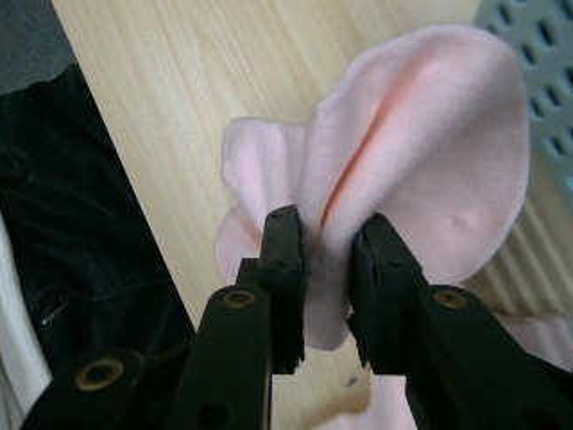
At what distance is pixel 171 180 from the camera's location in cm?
20.2

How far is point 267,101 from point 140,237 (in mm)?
149

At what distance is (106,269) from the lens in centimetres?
27.1

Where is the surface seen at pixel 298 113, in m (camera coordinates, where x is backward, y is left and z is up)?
(-0.187, -0.006, 0.049)

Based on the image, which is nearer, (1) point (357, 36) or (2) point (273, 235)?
(2) point (273, 235)

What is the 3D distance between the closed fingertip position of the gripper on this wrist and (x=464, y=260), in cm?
5.2

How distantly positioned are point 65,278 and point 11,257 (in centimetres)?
3.7

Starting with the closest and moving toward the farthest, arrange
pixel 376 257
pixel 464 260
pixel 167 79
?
pixel 376 257 → pixel 464 260 → pixel 167 79

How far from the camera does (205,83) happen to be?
0.20m

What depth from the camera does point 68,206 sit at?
0.905 feet

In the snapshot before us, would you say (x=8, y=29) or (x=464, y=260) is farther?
(x=8, y=29)

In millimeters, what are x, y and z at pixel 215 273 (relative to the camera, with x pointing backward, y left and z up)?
(-196, 35, -29)

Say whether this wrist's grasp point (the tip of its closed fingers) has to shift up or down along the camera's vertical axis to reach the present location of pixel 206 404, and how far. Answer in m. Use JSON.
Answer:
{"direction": "down", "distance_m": 0.018}

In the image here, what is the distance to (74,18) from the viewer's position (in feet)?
0.71

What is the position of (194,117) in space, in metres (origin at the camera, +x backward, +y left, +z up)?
(-0.200, 0.047, 0.050)

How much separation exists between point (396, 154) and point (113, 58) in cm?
18.8

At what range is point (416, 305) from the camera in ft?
0.24

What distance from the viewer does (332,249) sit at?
9.4cm

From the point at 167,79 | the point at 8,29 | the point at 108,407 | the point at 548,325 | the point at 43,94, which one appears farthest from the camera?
the point at 8,29

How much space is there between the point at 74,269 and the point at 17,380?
7.5 centimetres

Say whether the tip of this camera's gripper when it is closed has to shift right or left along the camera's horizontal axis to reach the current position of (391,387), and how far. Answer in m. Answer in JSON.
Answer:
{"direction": "right", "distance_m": 0.037}

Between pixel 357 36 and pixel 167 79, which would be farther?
pixel 167 79

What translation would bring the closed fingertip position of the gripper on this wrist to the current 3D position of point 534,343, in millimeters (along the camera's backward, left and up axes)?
(-49, -95, -47)

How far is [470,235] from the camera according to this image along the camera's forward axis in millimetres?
123

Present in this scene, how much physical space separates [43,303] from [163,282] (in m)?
0.08

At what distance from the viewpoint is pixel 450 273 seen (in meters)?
0.13

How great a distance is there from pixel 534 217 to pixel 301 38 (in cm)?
13.3
